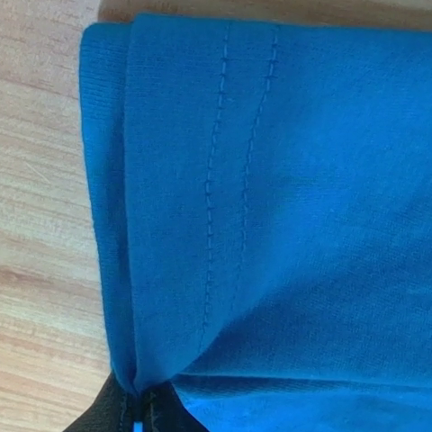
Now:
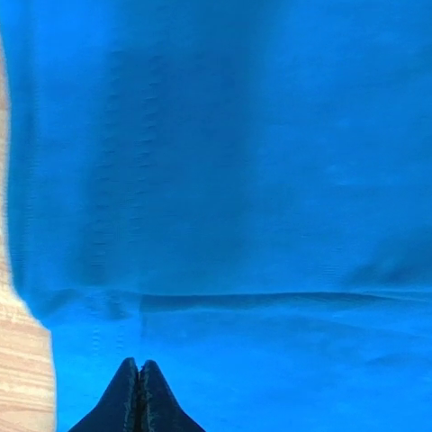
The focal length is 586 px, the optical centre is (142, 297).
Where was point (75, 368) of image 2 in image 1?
hidden
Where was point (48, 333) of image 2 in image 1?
hidden
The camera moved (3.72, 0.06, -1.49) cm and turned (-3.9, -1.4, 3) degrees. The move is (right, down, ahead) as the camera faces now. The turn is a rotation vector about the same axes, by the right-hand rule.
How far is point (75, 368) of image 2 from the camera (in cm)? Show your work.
Same point in image 1: hidden, so can't triangulate
Estimated depth ≈ 18.6 cm
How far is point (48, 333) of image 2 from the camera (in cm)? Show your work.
Same point in image 1: hidden, so can't triangulate
Estimated depth ≈ 17.3 cm
